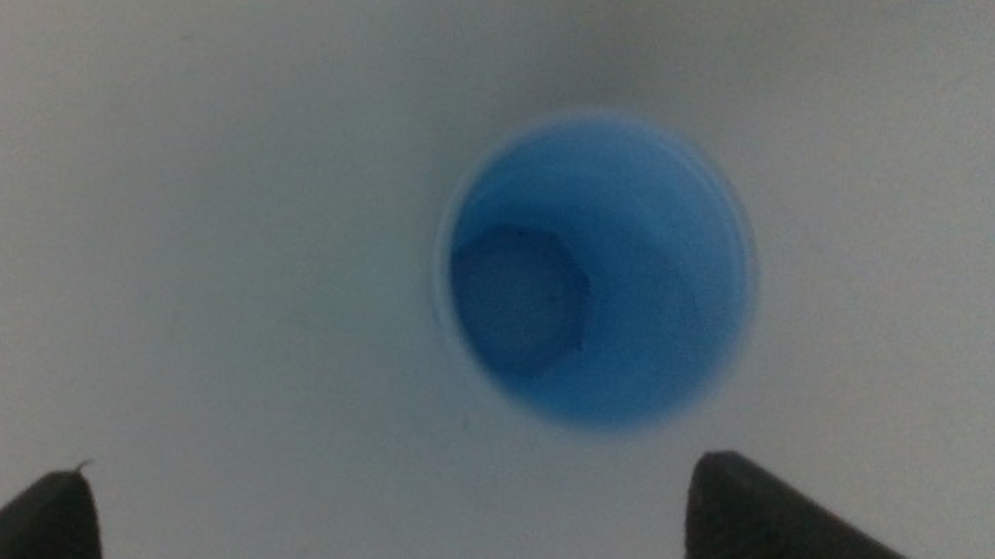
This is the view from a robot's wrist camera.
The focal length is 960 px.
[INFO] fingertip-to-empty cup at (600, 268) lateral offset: right by 6.3 cm
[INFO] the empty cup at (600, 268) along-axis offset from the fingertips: 15.4 cm
